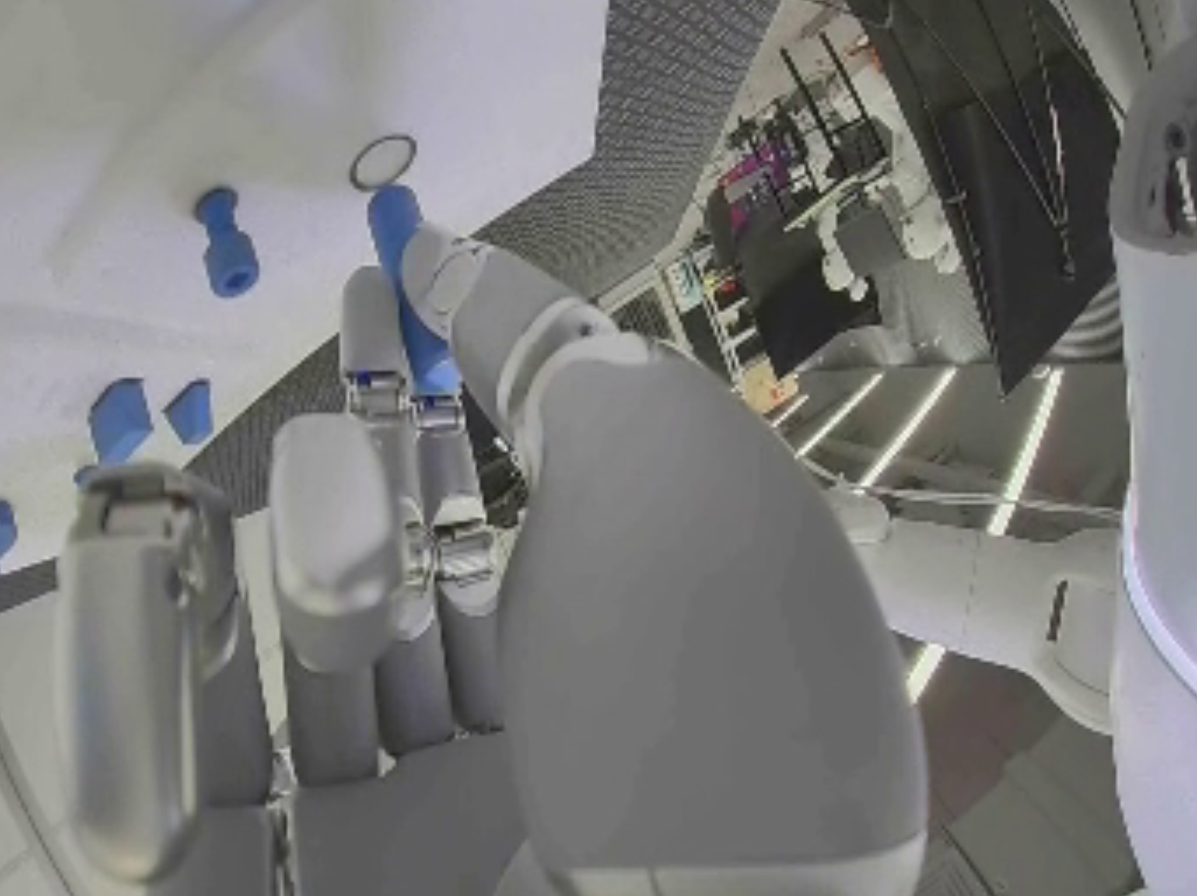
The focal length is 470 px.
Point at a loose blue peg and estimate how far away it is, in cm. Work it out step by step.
Position in the image: (225, 239)
Edge pixels: (213, 192), (239, 297)
Apparent size = √((239 - 213)² + (297 - 192)²) = 108 px
Actual size ≈ 2.4 cm
Distance = focal length · actual size / apparent size = 470 · 2.4 / 108 = 10.4 cm
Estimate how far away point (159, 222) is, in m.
0.09
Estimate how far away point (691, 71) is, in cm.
19.2
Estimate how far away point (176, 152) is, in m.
0.08
